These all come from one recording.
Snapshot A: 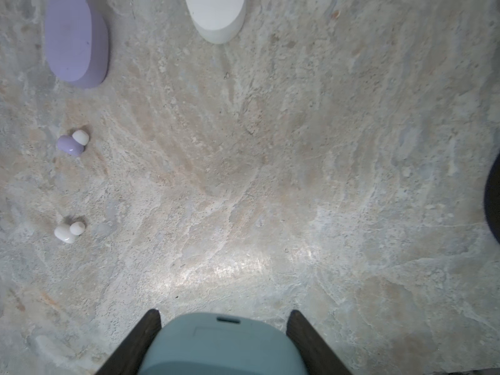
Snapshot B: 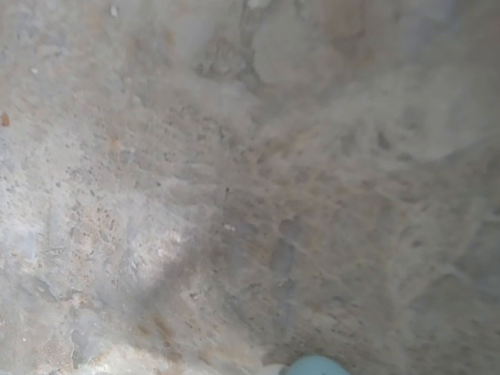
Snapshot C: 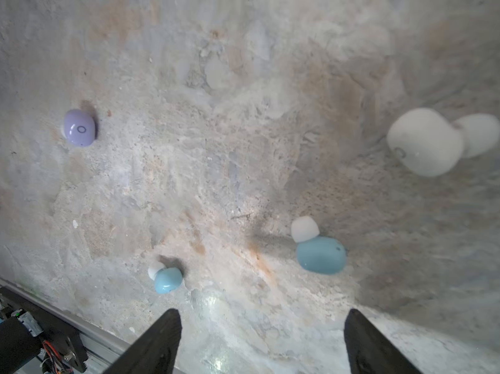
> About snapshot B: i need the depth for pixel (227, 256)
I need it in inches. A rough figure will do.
3 inches
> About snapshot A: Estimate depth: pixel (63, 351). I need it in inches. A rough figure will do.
8 inches
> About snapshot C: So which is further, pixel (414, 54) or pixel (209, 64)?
pixel (209, 64)
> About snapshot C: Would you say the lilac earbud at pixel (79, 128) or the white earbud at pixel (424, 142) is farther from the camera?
the lilac earbud
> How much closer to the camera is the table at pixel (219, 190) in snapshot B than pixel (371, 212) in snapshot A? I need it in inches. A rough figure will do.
4 inches
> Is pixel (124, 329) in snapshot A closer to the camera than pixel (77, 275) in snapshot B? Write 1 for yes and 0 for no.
0
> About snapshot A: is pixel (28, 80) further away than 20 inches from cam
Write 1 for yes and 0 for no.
0
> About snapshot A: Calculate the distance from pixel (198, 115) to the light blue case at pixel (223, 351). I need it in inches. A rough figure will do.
6 inches
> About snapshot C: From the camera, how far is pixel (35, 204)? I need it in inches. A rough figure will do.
8 inches
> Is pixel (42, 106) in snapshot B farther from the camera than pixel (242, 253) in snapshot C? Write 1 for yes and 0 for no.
0
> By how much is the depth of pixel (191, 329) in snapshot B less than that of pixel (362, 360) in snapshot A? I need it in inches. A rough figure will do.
4 inches
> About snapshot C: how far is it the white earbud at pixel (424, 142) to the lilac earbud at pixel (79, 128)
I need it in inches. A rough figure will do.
7 inches
